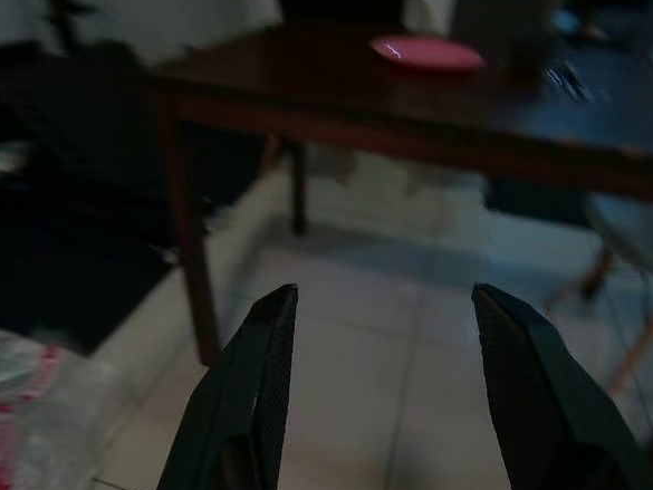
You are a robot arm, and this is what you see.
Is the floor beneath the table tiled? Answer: Yes, it is tiled.
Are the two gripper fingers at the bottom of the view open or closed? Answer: The two gripper fingers are open, with a clear gap between them.
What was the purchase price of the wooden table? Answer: The price of the table cannot be determined from the photo.
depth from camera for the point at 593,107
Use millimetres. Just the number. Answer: 679
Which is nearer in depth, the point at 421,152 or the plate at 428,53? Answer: point at 421,152
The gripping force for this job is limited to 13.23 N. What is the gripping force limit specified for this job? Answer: The specified gripping force limit is 13.23 N.
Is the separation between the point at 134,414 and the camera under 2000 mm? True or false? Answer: True.
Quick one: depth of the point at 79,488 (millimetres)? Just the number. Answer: 773
